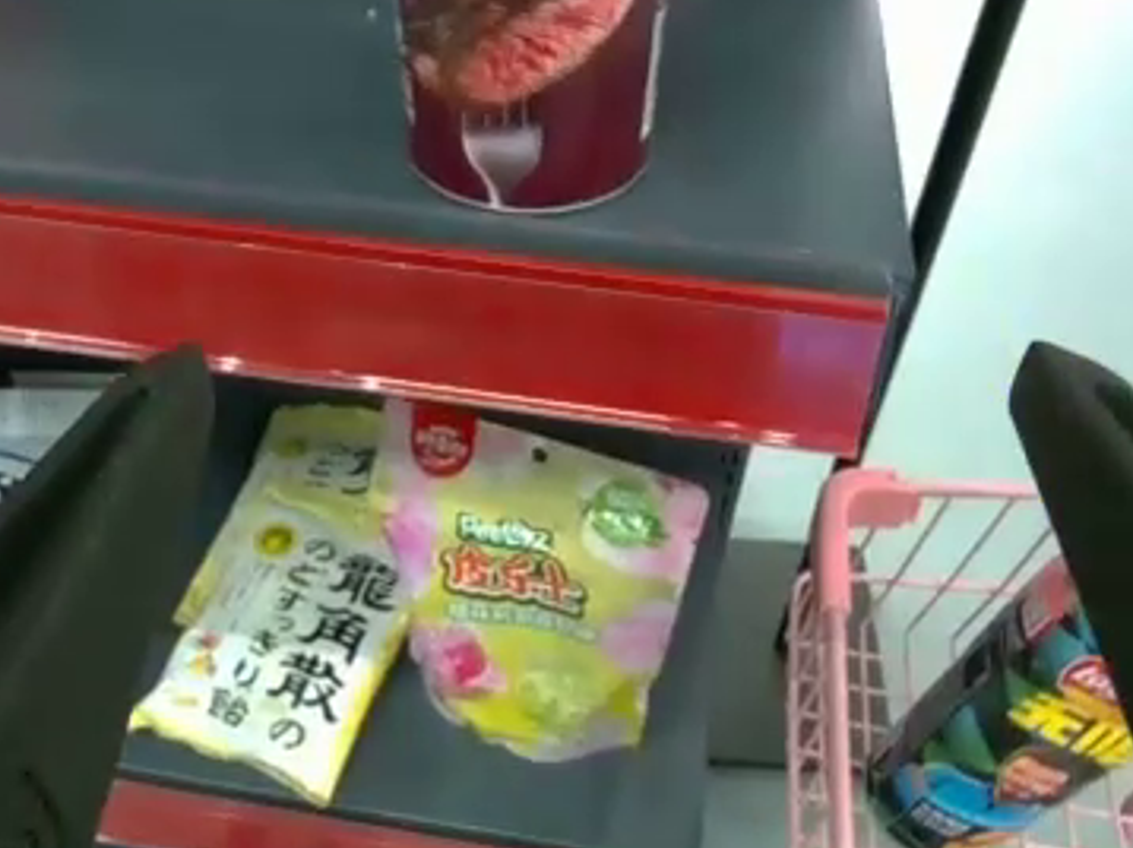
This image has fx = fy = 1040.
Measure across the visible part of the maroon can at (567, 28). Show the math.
Physical span ≈ 5.8 cm
Edge pixels: (400, 28), (659, 28)
Span in the image = 659 - 400 = 259 px
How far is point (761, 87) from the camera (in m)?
0.300
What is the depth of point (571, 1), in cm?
21.2
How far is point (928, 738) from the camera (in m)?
0.444
